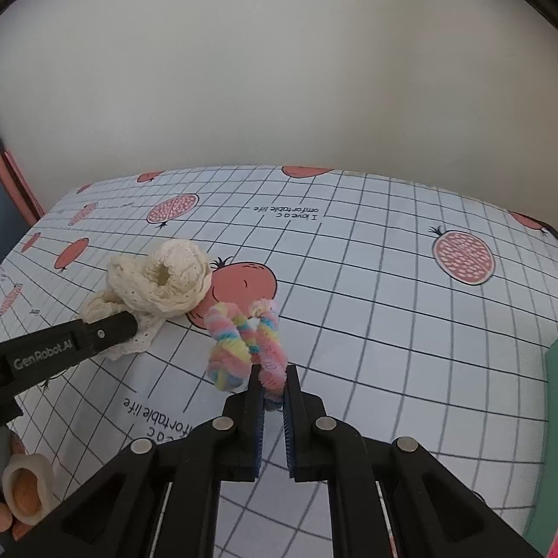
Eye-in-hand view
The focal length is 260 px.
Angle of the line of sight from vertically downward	43°
